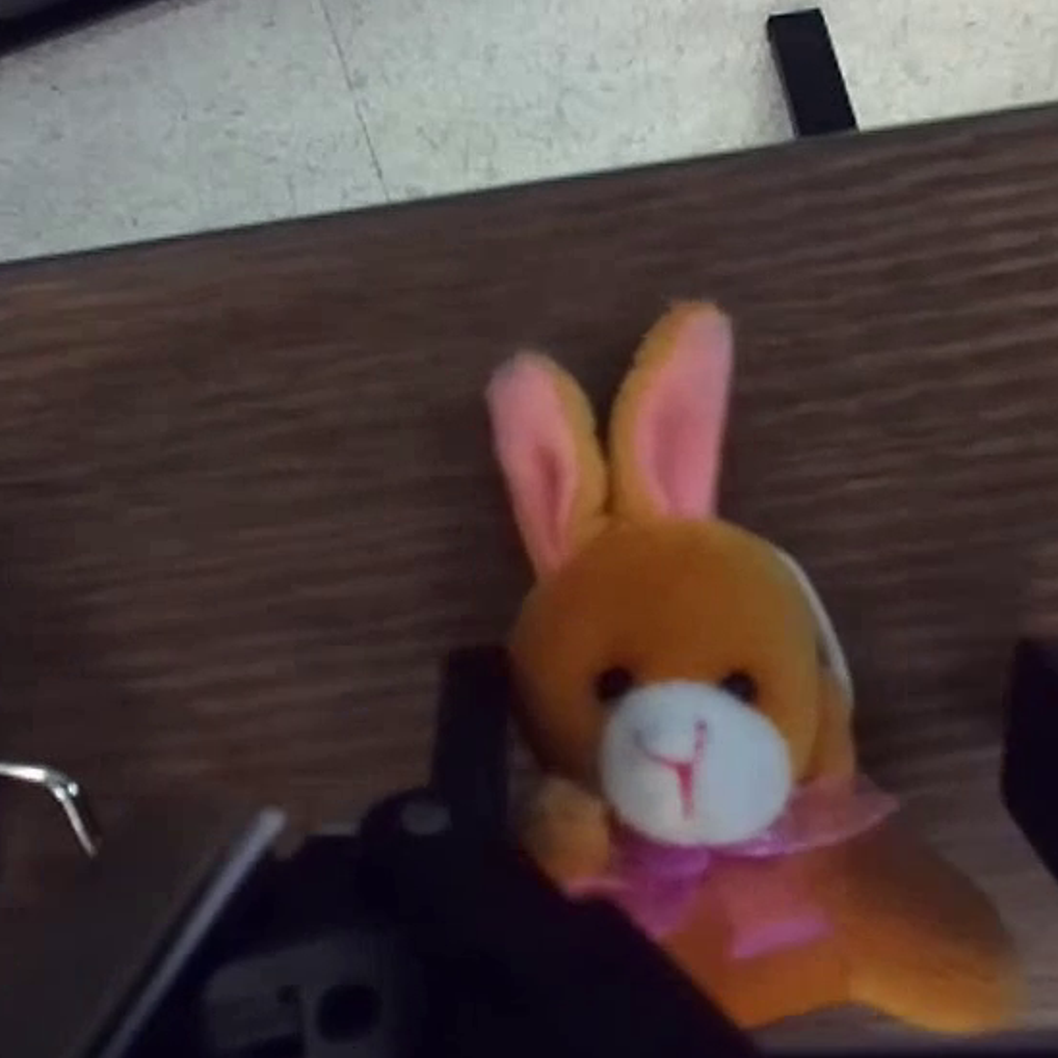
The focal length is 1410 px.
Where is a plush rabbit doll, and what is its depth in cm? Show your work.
Location: (714, 821)
Opposite edges: (523, 356), (818, 1007)
Apparent size = √((818 - 523)² + (1007 - 356)²) = 715 px
True size ≈ 7.7 cm
Depth = focal length × true size / apparent size = 1410 × 7.7 / 715 = 15.2 cm
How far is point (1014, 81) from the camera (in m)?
0.79
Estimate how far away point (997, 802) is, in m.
0.18
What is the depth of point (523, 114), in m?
0.82
